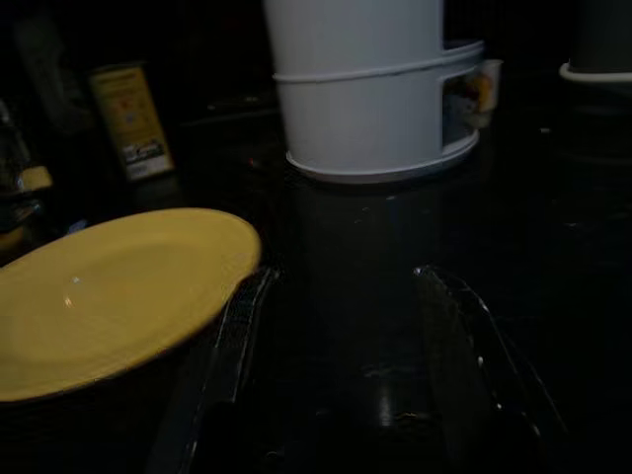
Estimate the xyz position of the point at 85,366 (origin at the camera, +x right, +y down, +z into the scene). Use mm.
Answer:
(-121, 70, 206)

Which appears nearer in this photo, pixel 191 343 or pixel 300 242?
pixel 191 343

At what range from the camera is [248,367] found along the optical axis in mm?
69

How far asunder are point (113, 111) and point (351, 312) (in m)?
0.419

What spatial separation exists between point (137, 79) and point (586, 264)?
1.650 ft

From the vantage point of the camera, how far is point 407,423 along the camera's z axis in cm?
16.3

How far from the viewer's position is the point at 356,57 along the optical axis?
353 mm

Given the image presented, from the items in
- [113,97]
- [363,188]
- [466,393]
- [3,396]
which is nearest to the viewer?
[466,393]

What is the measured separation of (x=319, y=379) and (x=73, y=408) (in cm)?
12.2

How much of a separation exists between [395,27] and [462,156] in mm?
149

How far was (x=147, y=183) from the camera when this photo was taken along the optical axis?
509mm

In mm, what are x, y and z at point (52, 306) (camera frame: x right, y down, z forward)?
(-182, 51, 273)

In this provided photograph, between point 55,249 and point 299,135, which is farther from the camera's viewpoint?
point 299,135

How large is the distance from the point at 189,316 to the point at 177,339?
0.085 feet

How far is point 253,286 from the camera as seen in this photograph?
3.56 inches

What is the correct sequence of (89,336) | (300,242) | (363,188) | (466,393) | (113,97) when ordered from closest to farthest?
1. (466,393)
2. (89,336)
3. (300,242)
4. (363,188)
5. (113,97)

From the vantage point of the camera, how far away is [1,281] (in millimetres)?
291

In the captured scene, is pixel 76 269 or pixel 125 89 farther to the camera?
pixel 125 89

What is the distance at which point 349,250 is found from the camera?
29.7 centimetres

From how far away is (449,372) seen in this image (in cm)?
8.1

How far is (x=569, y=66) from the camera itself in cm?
52.6

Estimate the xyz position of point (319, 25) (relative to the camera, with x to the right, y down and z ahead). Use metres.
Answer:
(0.000, -0.182, 0.353)

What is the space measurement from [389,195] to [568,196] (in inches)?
5.73
